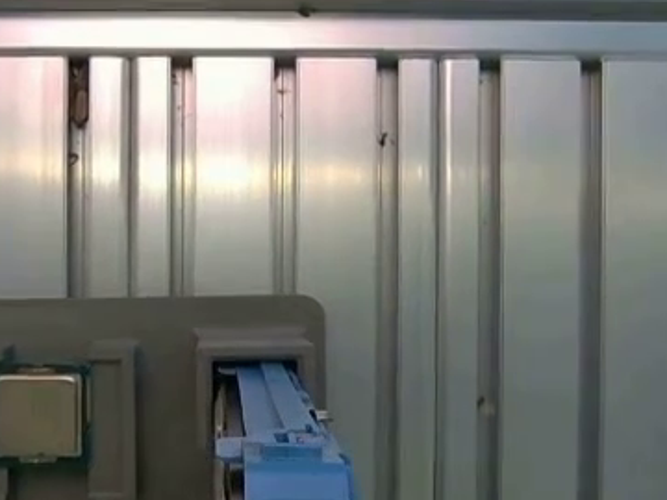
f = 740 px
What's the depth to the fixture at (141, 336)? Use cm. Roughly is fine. 27 cm
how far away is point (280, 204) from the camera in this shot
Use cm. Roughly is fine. 29 cm
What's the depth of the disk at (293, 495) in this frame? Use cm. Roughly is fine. 12 cm
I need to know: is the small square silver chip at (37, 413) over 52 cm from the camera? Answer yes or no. no
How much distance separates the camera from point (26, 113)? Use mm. 272 mm
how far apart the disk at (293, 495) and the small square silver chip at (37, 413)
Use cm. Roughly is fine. 16 cm
